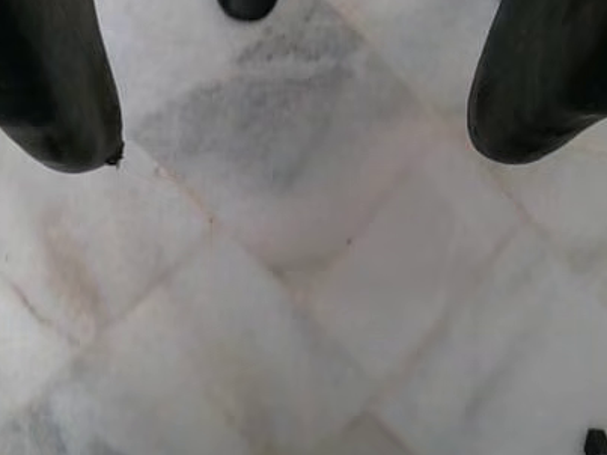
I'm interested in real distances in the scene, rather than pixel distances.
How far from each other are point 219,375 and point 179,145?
0.256 m

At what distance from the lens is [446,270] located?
690 mm

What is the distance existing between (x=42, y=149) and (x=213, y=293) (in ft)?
1.893

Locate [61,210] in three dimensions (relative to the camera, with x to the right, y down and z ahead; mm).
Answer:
(-253, -18, 619)

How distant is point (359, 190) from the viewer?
658 millimetres

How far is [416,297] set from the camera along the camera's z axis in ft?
2.262

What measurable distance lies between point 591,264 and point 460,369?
0.195 m

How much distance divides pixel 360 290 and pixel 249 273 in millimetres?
125

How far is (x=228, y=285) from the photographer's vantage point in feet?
2.150

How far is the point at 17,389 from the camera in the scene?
64.4cm

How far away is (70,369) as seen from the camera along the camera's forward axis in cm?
64.7

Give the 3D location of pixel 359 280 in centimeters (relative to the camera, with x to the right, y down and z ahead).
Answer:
(6.1, 5.8, 67.5)

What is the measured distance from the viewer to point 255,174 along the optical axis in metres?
0.638

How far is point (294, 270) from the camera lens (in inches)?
26.09

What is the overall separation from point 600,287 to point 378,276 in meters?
0.268

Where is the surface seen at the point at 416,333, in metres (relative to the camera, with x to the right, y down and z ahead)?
(0.127, 0.119, 0.697)

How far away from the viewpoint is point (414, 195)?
669 millimetres

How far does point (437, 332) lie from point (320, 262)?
0.160 m
